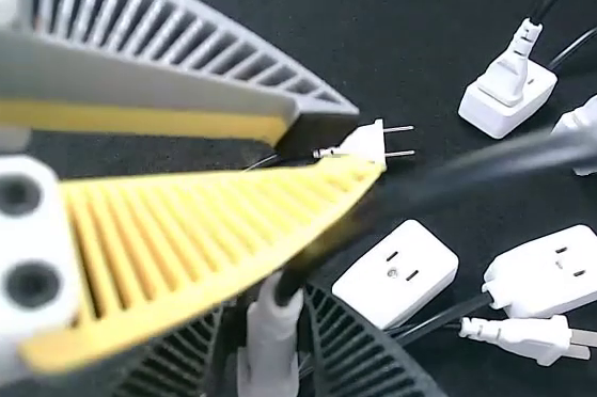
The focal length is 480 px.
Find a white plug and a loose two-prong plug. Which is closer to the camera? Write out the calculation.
White plug: at (268, 347), depth ~ 10.9 cm
Loose two-prong plug: at (532, 336), depth ~ 18.9 cm
Depths: 10.9 < 18.9
Closer: white plug
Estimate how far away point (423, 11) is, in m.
0.33
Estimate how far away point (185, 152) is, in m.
0.27
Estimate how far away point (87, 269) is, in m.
0.07
